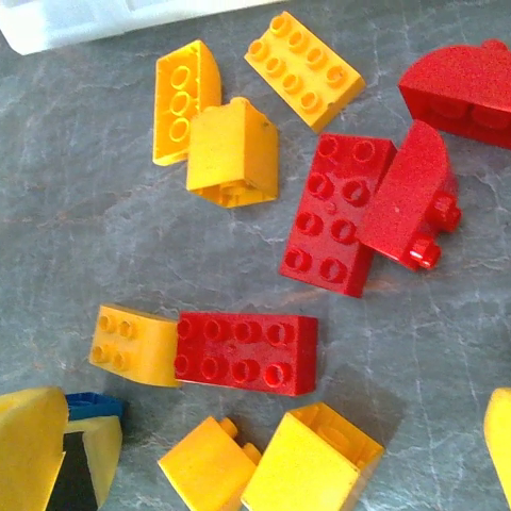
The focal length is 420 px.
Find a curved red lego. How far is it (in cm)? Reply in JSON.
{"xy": [412, 207], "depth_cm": 14.1}
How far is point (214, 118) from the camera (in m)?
0.19
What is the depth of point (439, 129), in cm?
17.1
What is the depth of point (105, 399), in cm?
21.8
